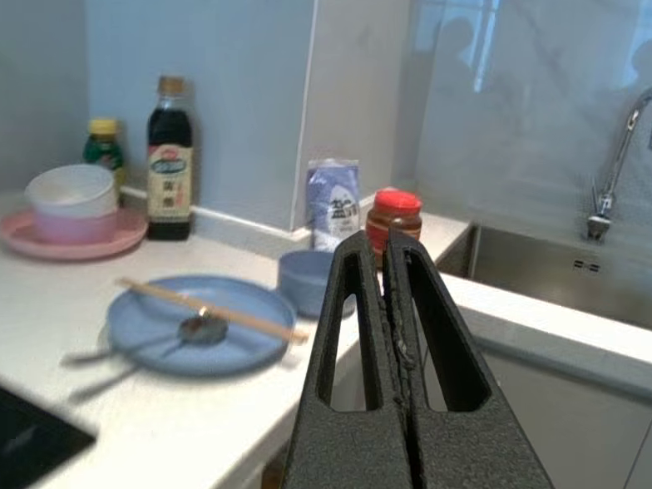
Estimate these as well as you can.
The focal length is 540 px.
the camera and pixel 259,210 more than 50 cm apart? Return a boolean. True
the camera and the chopsticks at 211,309 more than 100 cm apart? Return a boolean. False
the camera and the blue plate at 151,329 more than 40 cm apart? Return a boolean. True
